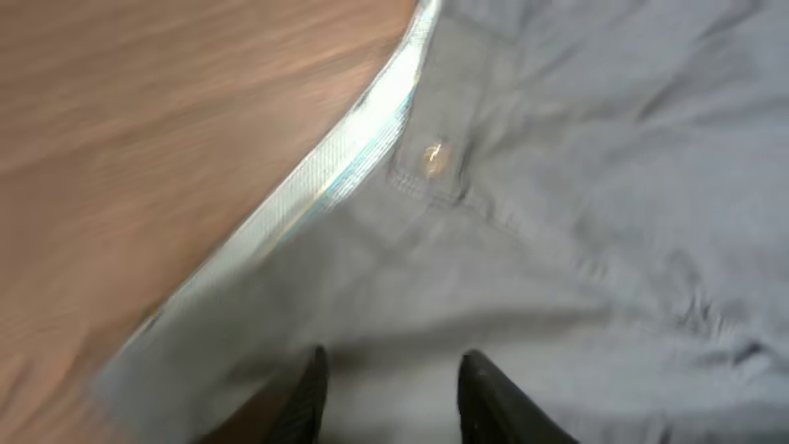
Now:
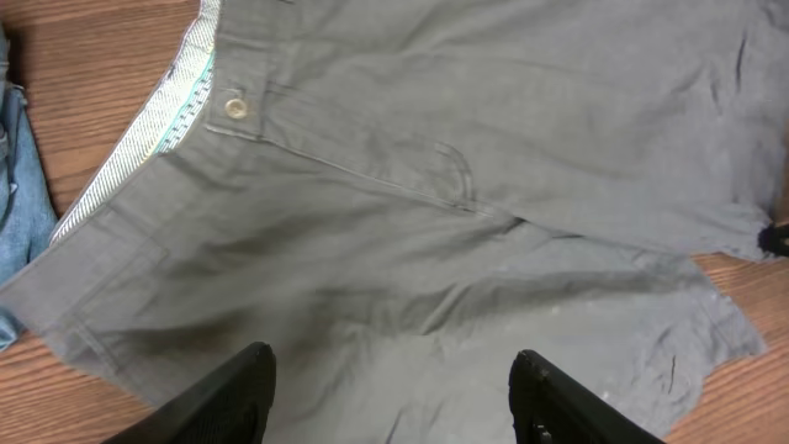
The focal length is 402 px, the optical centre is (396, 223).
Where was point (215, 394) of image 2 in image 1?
on the gripper
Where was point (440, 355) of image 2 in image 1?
out of view
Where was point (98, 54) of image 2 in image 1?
out of view
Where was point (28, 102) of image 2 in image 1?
out of view
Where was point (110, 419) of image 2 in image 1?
out of view
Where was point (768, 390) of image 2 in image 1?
out of view
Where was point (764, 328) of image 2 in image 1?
out of view
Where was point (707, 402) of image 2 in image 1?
out of view
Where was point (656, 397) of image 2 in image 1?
out of view
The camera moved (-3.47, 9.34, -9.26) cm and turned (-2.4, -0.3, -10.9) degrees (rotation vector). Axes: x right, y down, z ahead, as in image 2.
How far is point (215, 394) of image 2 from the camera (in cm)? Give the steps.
Same point in image 1: it moves with the camera, so can't triangulate
Estimated depth: about 6.7 cm
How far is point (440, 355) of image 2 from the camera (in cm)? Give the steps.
Same point in image 1: out of view, so can't triangulate
Estimated depth: about 31.3 cm
